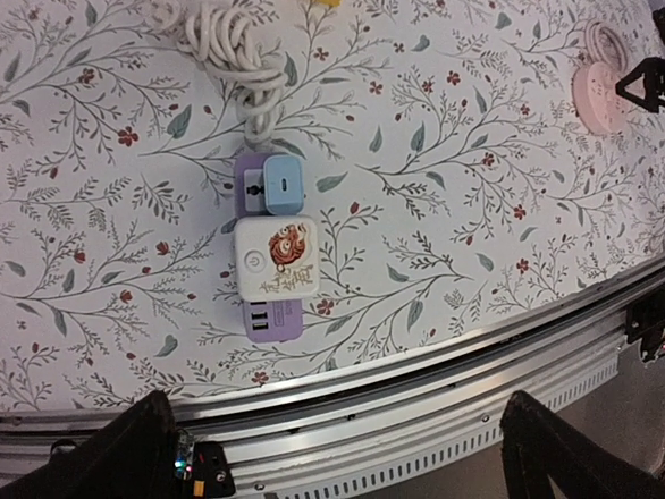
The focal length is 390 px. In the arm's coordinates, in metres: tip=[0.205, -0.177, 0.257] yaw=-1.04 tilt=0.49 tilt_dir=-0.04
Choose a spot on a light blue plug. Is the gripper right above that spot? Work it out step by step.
Light blue plug: pixel (284, 189)
Where the gripper would land: (270, 293)
Gap right in the picture ≈ 0.012 m
Gap up in the picture ≈ 0.070 m
Picture right, in the arm's axes = (cos(yaw), sin(yaw)) = (cos(-1.04), sin(-1.04)) = (0.506, -0.862)
Picture up, in the arm's axes = (-sin(yaw), cos(yaw)) = (0.862, 0.506)
Move = gap right × picture right + gap up × picture up = 0.012 × (0.506, -0.862) + 0.070 × (0.862, 0.506) = (0.066, 0.025) m
Target = tip + move = (0.205, -0.177) + (0.066, 0.025) = (0.271, -0.152) m
Distance to move = √(0.066² + 0.025²) = 0.071 m
Lined up (within 0.02 m)? 0.071 ≥ 0.02, so no
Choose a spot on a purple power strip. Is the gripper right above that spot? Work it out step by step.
Purple power strip: pixel (270, 322)
Where the gripper would land: (270, 293)
Gap right in the picture ≈ 0.006 m
Gap up in the picture ≈ -0.038 m
Picture right, in the arm's axes = (cos(yaw), sin(yaw)) = (cos(-1.04), sin(-1.04)) = (0.506, -0.862)
Picture up, in the arm's axes = (-sin(yaw), cos(yaw)) = (0.862, 0.506)
Move = gap right × picture right + gap up × picture up = 0.006 × (0.506, -0.862) + (-0.038) × (0.862, 0.506) = (-0.030, -0.024) m
Target = tip + move = (0.205, -0.177) + (-0.030, -0.024) = (0.175, -0.201) m
Distance to move = √((-0.030)² + (-0.024)²) = 0.038 m
Lined up (within 0.02 m)? 0.038 ≥ 0.02, so no
